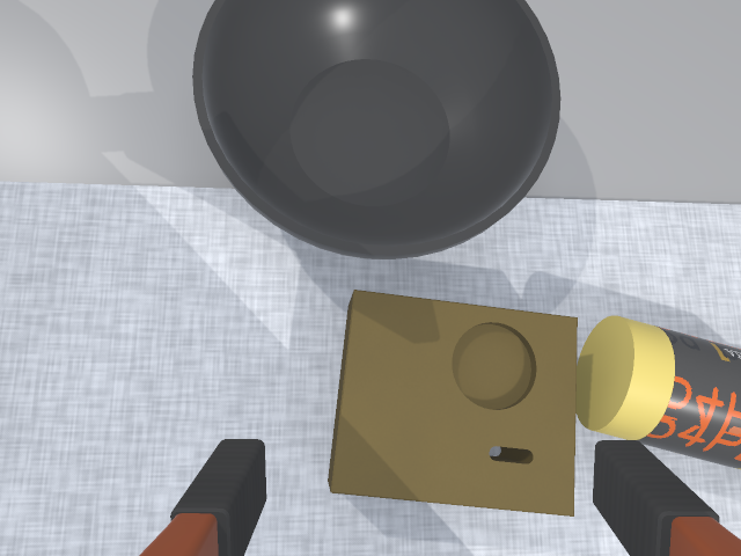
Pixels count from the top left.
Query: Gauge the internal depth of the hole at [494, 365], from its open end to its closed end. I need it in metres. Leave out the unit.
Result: 0.005
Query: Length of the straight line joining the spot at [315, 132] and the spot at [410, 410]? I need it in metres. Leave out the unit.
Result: 0.125
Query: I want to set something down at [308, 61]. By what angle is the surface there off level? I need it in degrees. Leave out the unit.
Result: 33
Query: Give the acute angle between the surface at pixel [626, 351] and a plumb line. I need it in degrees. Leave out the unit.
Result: 0
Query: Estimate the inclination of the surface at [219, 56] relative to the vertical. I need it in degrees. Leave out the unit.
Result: 18
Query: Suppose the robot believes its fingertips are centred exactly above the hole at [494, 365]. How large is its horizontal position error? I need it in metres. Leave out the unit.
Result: 0.047
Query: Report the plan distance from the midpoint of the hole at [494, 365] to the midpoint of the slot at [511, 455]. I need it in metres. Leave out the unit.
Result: 0.031
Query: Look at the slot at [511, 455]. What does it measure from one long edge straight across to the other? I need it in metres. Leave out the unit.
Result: 0.005
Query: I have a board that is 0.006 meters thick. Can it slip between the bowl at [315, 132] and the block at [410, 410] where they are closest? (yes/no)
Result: yes
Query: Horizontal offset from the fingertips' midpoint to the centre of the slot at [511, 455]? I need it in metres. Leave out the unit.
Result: 0.041
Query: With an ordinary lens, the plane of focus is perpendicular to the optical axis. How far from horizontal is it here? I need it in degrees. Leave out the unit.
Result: 14
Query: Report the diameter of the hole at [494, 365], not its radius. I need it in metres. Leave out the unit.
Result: 0.031
